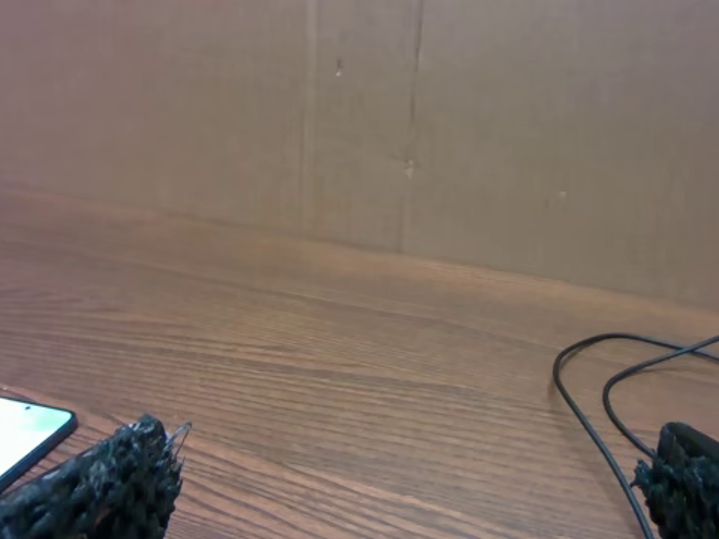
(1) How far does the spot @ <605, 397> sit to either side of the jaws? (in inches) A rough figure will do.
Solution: About 6 inches to the right, I think.
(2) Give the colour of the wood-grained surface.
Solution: Brown.
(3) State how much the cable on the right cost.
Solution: Can't tell from the photo.
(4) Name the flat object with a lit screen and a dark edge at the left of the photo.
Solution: It is a phone, partly out of view.
